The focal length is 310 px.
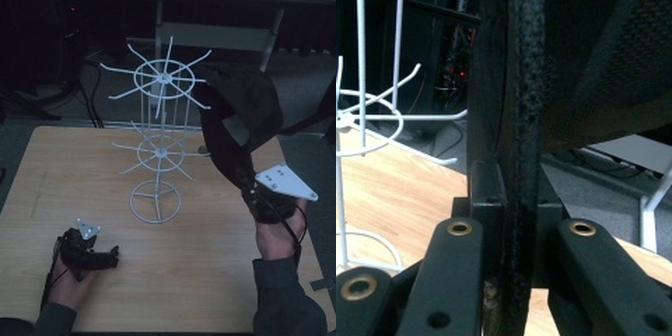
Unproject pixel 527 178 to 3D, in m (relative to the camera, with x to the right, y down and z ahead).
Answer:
(0.005, 0.002, 0.066)

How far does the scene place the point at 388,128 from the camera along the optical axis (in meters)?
1.85

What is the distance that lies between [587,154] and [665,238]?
81.6 cm

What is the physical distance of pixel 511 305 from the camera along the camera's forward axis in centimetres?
7.6

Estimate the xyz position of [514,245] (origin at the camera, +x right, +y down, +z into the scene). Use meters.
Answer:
(0.002, 0.018, 0.071)

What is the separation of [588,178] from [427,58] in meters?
1.21

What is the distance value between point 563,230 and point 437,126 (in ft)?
6.55

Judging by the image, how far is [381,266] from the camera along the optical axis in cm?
34.9

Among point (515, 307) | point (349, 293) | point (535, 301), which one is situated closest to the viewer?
point (349, 293)

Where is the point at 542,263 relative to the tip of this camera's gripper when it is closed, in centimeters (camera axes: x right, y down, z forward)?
(1.3, 1.9, -3.1)

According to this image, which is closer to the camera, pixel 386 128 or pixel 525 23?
pixel 525 23

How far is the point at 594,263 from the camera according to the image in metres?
0.06

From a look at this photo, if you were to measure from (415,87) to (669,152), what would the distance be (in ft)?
4.59

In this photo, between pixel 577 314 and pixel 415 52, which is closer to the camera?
pixel 577 314

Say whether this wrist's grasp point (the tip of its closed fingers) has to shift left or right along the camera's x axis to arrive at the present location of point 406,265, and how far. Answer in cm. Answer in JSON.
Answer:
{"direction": "left", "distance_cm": 11.8}

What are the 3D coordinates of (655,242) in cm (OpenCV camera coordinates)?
(74.6, 37.1, 158.7)

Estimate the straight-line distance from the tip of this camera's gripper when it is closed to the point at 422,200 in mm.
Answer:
384

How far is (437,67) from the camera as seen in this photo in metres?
1.65

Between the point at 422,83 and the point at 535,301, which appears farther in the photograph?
the point at 422,83

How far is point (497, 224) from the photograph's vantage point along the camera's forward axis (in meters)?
0.08

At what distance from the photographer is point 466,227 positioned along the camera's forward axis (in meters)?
0.07

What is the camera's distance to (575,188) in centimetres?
185.7

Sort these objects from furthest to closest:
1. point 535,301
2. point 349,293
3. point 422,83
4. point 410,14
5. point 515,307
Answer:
point 422,83
point 410,14
point 535,301
point 515,307
point 349,293

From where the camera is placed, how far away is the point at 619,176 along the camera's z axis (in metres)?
2.12

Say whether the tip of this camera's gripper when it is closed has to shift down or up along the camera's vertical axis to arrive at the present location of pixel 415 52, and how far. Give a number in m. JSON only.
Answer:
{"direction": "up", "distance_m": 0.627}

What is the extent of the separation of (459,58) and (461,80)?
0.15 meters

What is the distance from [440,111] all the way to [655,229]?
1449 mm
